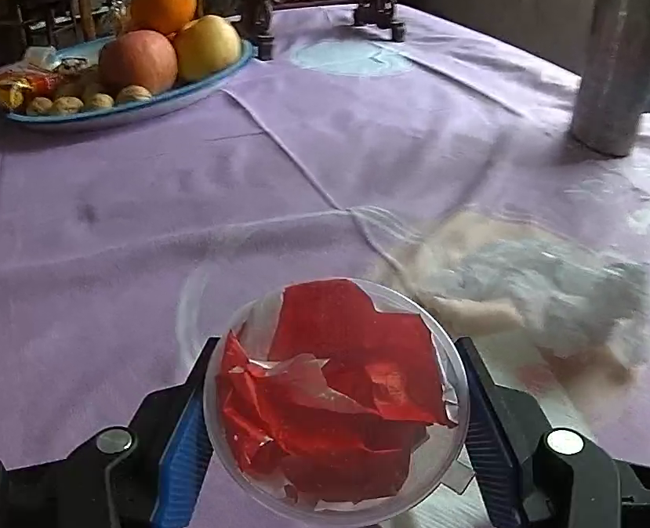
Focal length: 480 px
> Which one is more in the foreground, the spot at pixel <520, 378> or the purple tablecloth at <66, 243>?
The spot at pixel <520, 378>.
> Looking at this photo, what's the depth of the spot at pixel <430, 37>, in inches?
25.0 in.
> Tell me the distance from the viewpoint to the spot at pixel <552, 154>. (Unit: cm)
36.8 cm.
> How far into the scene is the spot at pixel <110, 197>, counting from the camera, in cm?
31.8 cm.
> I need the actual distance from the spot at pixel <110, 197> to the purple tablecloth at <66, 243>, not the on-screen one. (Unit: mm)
55 mm.
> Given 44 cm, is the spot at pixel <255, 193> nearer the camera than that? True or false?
True.
